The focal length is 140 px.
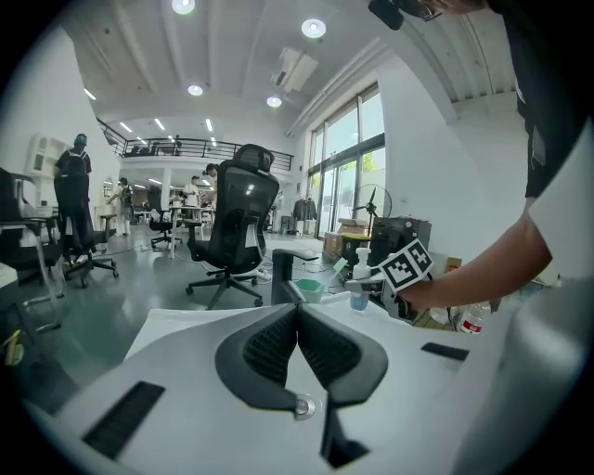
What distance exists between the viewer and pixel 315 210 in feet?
17.38

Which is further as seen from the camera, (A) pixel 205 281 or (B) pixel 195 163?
(B) pixel 195 163

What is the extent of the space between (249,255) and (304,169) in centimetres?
565.4

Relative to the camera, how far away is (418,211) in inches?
74.08

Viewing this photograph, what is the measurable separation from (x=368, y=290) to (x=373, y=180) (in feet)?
11.85

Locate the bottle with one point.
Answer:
(359, 301)

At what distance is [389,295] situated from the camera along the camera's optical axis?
0.796 ft

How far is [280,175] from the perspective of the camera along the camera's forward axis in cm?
636.5

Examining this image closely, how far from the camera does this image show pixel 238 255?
869 millimetres

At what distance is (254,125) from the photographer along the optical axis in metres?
5.28

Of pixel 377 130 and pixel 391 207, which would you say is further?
pixel 377 130

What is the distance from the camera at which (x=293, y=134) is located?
238.04 inches

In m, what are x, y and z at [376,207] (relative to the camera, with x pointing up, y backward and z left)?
(0.559, -2.491, -1.535)

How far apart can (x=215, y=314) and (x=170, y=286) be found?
1361 millimetres

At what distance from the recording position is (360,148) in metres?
3.27

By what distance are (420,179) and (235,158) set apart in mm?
2676

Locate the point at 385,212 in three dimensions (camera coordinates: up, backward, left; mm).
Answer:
(449, -2442, -1711)

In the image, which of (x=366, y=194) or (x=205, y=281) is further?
(x=366, y=194)
